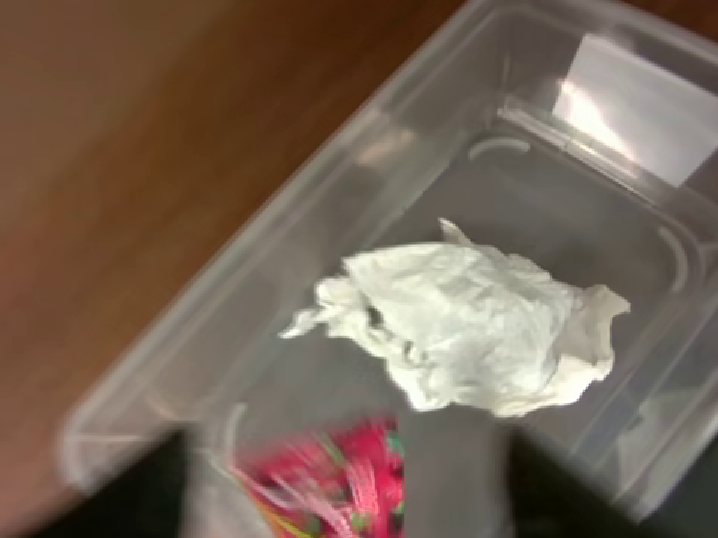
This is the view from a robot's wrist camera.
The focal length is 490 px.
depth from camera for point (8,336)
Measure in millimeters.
In this image, the depth of point (8,336) is roughly 363 mm.
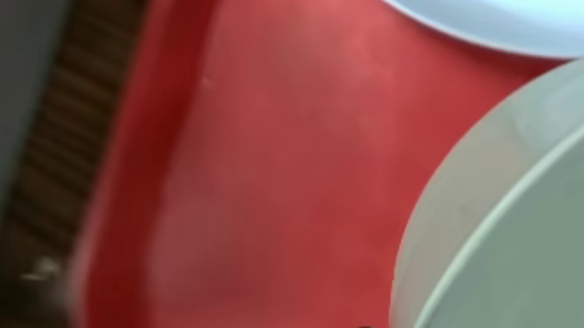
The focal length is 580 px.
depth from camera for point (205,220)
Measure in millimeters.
In this image, the depth of point (205,220) is roughly 197 mm.
